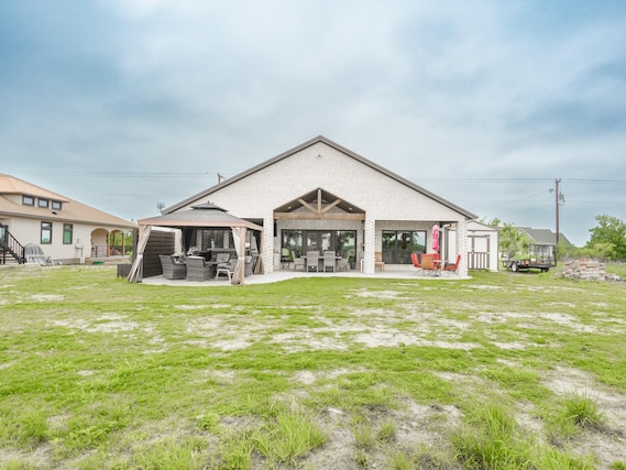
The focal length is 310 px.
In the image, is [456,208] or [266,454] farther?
[456,208]

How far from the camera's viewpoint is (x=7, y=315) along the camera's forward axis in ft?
19.7

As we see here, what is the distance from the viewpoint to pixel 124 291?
9097 mm

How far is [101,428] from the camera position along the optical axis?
2.26m

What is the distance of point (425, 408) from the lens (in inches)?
100

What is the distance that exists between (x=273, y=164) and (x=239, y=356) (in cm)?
1247

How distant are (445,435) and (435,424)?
144 millimetres

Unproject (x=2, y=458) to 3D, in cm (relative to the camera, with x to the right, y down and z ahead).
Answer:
(-192, 139, 198)

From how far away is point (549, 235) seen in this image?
184 feet

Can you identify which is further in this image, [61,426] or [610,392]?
[610,392]

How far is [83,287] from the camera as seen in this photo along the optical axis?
9.67 meters

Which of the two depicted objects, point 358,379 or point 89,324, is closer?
point 358,379

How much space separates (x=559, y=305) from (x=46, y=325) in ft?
35.6

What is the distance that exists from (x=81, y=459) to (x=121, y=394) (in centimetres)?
90

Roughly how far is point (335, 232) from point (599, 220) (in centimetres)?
3167

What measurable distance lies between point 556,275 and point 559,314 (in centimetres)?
1224

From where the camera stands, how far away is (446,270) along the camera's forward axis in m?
15.1

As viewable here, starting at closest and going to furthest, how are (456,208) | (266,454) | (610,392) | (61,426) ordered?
(266,454), (61,426), (610,392), (456,208)

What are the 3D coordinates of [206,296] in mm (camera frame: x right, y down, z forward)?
(-2861, 1661, 8372)

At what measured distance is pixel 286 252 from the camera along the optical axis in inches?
707

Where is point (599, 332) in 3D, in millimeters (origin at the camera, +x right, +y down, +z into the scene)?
(4799, 1642, 4977)

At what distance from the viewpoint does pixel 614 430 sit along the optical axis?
223cm

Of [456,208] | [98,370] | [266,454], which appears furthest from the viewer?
[456,208]
